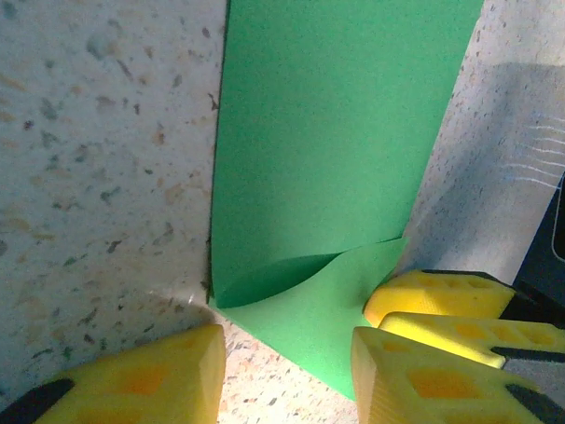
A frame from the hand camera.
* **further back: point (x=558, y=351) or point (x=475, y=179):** point (x=475, y=179)
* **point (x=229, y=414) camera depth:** 4.4in
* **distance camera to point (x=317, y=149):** 3.8in
